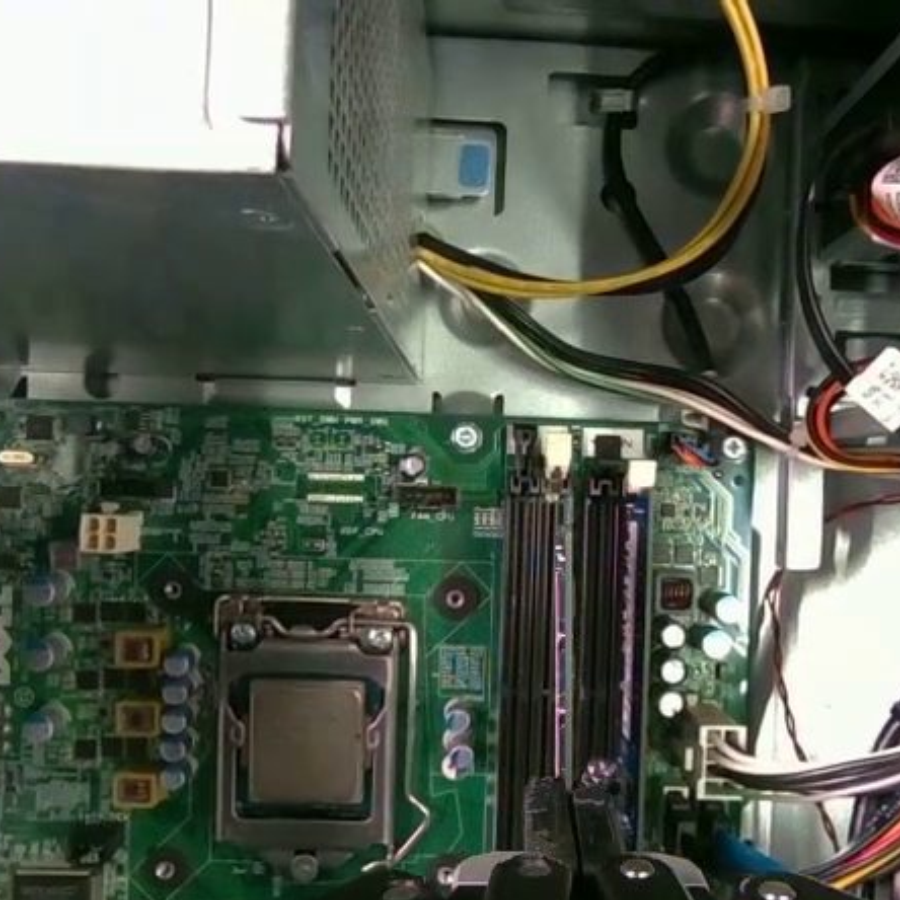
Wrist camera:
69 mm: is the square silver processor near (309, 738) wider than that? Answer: no
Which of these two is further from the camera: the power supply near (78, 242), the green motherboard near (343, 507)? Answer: The green motherboard.
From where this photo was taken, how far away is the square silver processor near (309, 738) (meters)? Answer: It's about 0.21 m away.
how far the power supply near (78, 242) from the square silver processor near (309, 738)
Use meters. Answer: Roughly 0.15 m.
